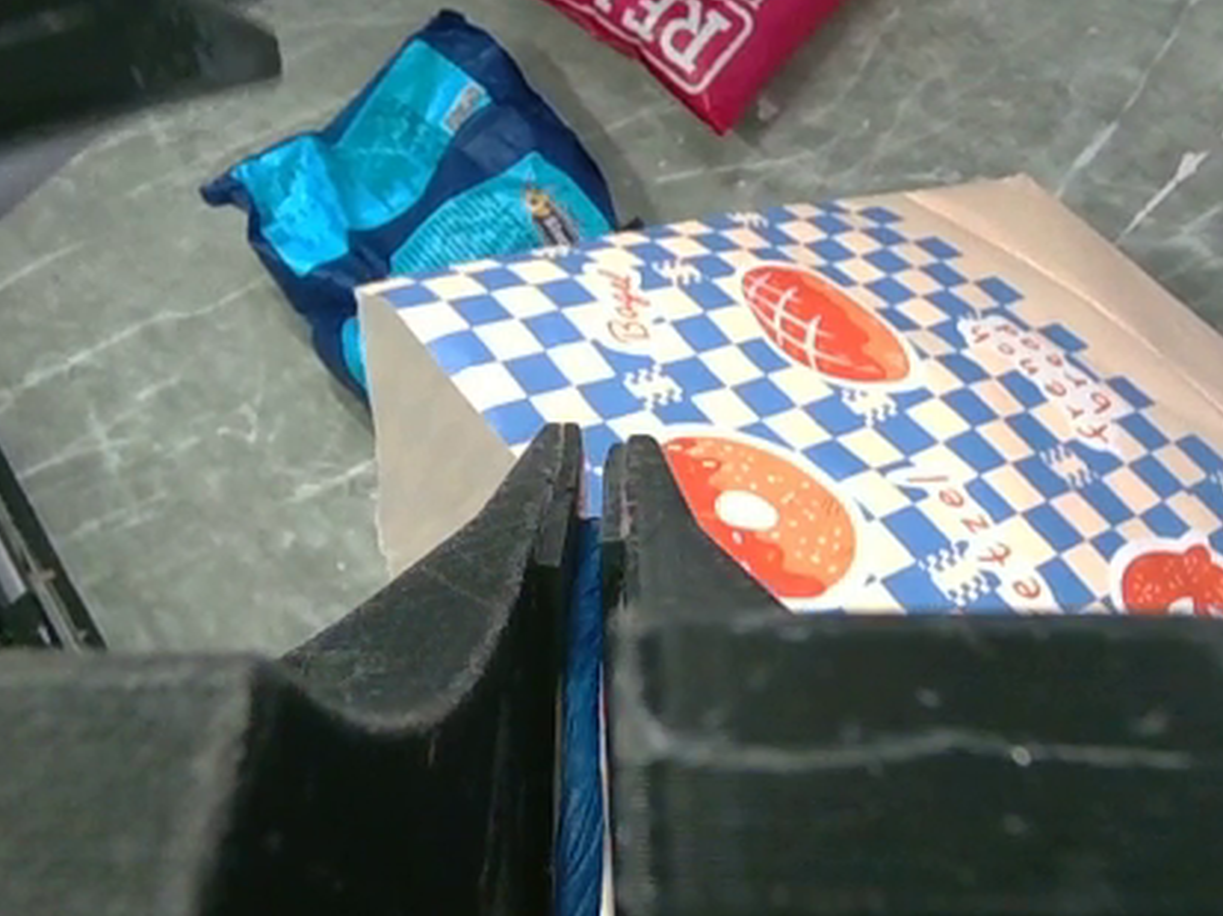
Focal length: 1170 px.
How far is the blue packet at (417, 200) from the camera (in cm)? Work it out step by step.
True size ≈ 16.4 cm
Endpoints: (287, 296), (547, 106)
Size in the image = √((547 − 287)² + (296 − 106)²) = 322 px
Depth = focal length × true size / size in the image = 1170 × 16.4 / 322 = 59.6 cm
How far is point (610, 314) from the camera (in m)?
0.27
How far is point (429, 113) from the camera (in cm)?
62.1
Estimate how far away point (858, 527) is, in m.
0.23
